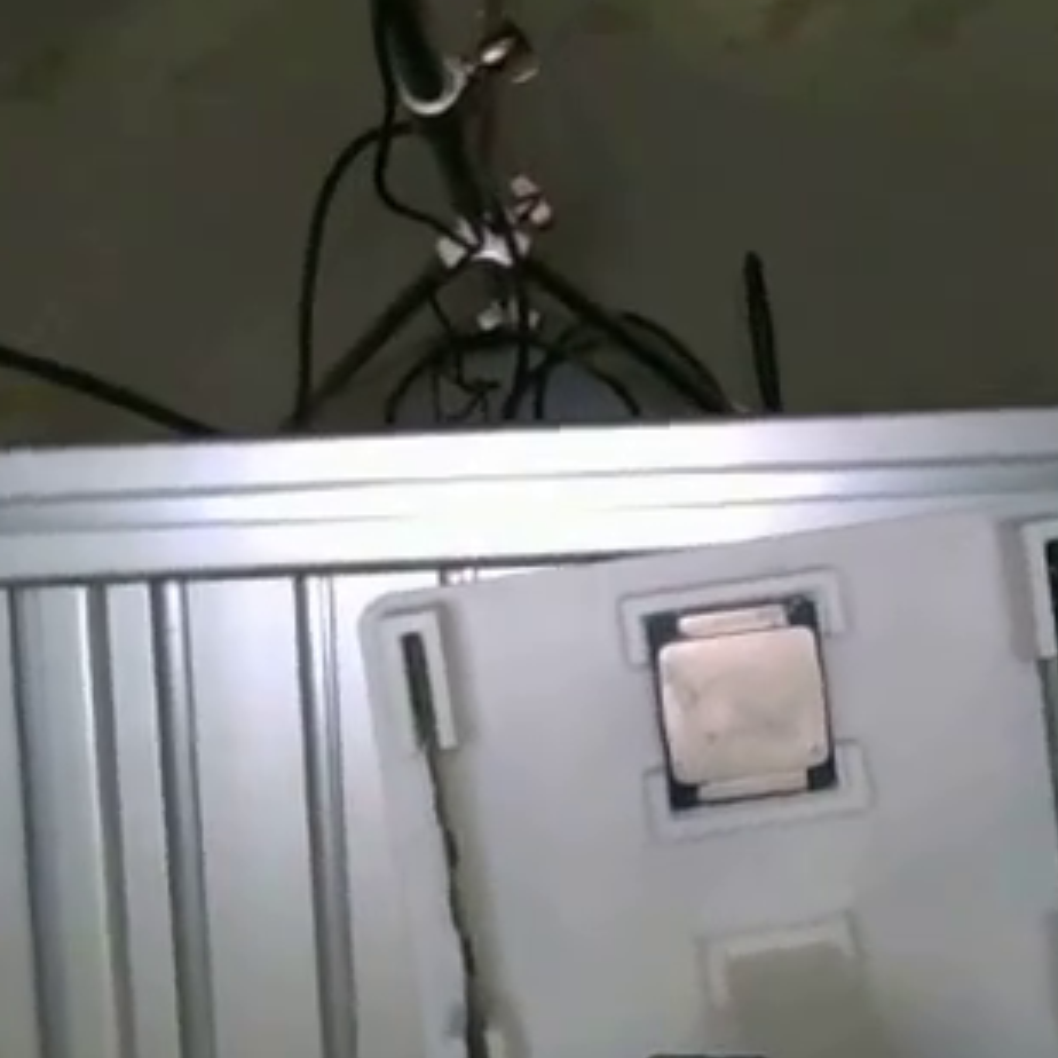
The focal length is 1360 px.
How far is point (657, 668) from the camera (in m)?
0.354
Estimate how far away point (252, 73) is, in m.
1.218
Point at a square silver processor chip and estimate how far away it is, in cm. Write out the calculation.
Location: (740, 671)
Opposite edges: (732, 611), (754, 795)
Span in pixels = √((754 − 732)² + (795 − 611)²) = 185 px
Physical span ≈ 4.9 cm
Distance from the camera = focal length × physical span / span in pixels = 1360 × 4.9 / 185 = 36.0 cm
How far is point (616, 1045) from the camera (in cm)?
36.9
